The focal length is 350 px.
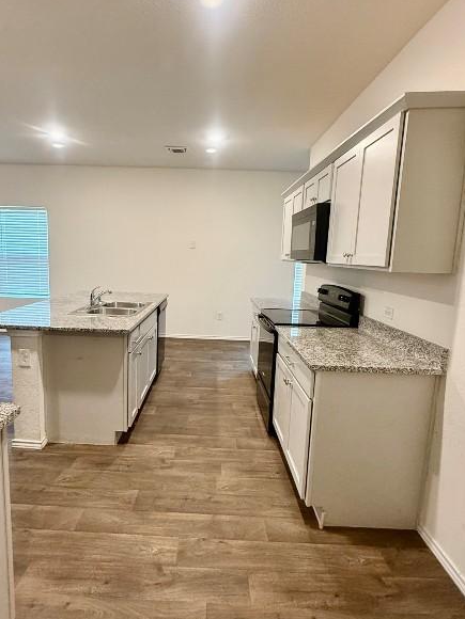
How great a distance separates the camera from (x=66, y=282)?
223 inches

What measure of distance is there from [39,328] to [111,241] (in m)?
3.57

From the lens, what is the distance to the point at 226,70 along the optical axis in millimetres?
2468

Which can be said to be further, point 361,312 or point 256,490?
point 361,312

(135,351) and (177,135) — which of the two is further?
(177,135)

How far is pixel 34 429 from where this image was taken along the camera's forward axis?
250cm

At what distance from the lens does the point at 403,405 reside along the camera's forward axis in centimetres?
192

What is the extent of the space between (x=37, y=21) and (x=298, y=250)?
2.59 meters

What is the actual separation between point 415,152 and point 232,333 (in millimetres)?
4435

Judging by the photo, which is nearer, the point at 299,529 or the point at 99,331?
the point at 299,529

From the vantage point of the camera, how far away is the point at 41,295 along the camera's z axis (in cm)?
567

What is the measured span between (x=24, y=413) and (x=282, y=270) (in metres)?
4.35

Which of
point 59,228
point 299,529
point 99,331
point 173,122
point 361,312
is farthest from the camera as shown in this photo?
point 59,228

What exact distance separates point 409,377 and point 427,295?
48 cm

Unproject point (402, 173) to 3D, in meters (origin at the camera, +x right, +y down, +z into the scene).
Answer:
(0.84, -0.68, 1.81)

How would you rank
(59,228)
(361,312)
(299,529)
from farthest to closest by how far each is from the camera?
1. (59,228)
2. (361,312)
3. (299,529)

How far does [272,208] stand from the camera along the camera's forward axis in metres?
5.71

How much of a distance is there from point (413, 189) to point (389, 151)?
0.26m

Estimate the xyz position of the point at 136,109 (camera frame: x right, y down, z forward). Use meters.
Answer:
(-0.90, -1.87, 3.13)

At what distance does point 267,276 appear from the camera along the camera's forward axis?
19.2 feet

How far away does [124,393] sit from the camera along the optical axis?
2.59 meters

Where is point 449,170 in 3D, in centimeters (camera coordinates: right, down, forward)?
(105, -68, 178)

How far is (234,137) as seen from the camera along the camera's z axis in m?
3.92
